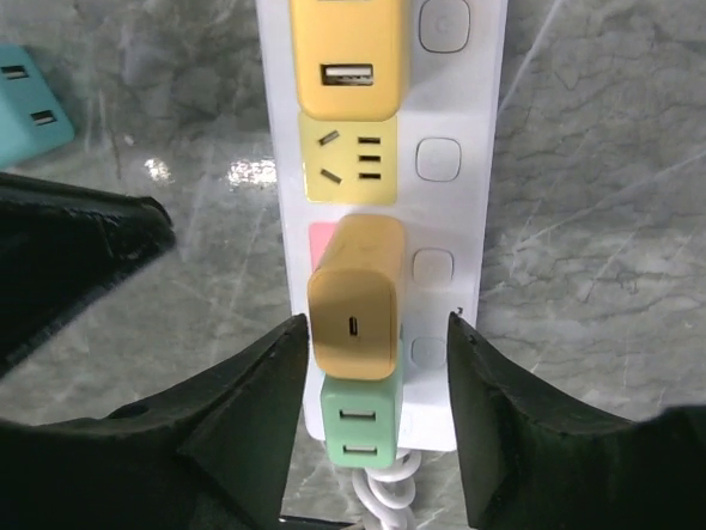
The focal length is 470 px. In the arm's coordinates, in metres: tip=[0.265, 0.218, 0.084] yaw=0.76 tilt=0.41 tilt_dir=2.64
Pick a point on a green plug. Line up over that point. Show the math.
Green plug: pixel (355, 421)
Where the gripper would land: (375, 328)
Offset right in the picture ≈ -0.007 m
Offset up in the picture ≈ -0.036 m
Picture right, in the arm's axes = (cos(yaw), sin(yaw)) = (cos(0.76), sin(0.76)) = (0.725, 0.689)
Picture up, in the arm's axes = (-sin(yaw), cos(yaw)) = (-0.689, 0.725)
Move = offset right · picture right + offset up · picture up = -0.007 · (0.725, 0.689) + (-0.036) · (-0.689, 0.725) = (0.020, -0.031) m
Goal = tip + move = (0.265, 0.218) + (0.020, -0.031) = (0.285, 0.187) m
Distance to move = √(0.020² + (-0.031)²) = 0.037 m
Lined up already (within 0.02 m)? 0.037 ≥ 0.02, so no
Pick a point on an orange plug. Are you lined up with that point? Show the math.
Orange plug: pixel (354, 304)
Where the gripper would land: (375, 328)
Offset right in the picture ≈ -0.006 m
Offset up in the picture ≈ 0.010 m
Picture right, in the arm's axes = (cos(yaw), sin(yaw)) = (cos(0.76), sin(0.76)) = (0.725, 0.689)
Picture up, in the arm's axes = (-sin(yaw), cos(yaw)) = (-0.689, 0.725)
Move = offset right · picture right + offset up · picture up = -0.006 · (0.725, 0.689) + 0.010 · (-0.689, 0.725) = (-0.011, 0.003) m
Goal = tip + move = (0.265, 0.218) + (-0.011, 0.003) = (0.254, 0.221) m
Distance to move = √((-0.011)² + 0.003²) = 0.011 m
Lined up (within 0.02 m)? 0.011 < 0.02, so yes
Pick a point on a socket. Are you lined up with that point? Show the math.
Socket: pixel (461, 105)
Where the gripper would land: (375, 328)
Offset right in the picture ≈ 0.022 m
Offset up in the picture ≈ 0.061 m
Picture right, in the arm's axes = (cos(yaw), sin(yaw)) = (cos(0.76), sin(0.76)) = (0.725, 0.689)
Picture up, in the arm's axes = (-sin(yaw), cos(yaw)) = (-0.689, 0.725)
Move = offset right · picture right + offset up · picture up = 0.022 · (0.725, 0.689) + 0.061 · (-0.689, 0.725) = (-0.026, 0.059) m
Goal = tip + move = (0.265, 0.218) + (-0.026, 0.059) = (0.239, 0.277) m
Distance to move = √((-0.026)² + 0.059²) = 0.064 m
Lined up (within 0.02 m)? 0.064 ≥ 0.02, so no
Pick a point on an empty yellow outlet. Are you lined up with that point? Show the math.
Empty yellow outlet: pixel (346, 159)
Where the gripper would land: (375, 328)
Offset right in the picture ≈ -0.017 m
Offset up in the picture ≈ 0.043 m
Picture right, in the arm's axes = (cos(yaw), sin(yaw)) = (cos(0.76), sin(0.76)) = (0.725, 0.689)
Picture up, in the arm's axes = (-sin(yaw), cos(yaw)) = (-0.689, 0.725)
Move = offset right · picture right + offset up · picture up = -0.017 · (0.725, 0.689) + 0.043 · (-0.689, 0.725) = (-0.042, 0.019) m
Goal = tip + move = (0.265, 0.218) + (-0.042, 0.019) = (0.223, 0.237) m
Distance to move = √((-0.042)² + 0.019²) = 0.046 m
Lined up (within 0.02 m)? 0.046 ≥ 0.02, so no
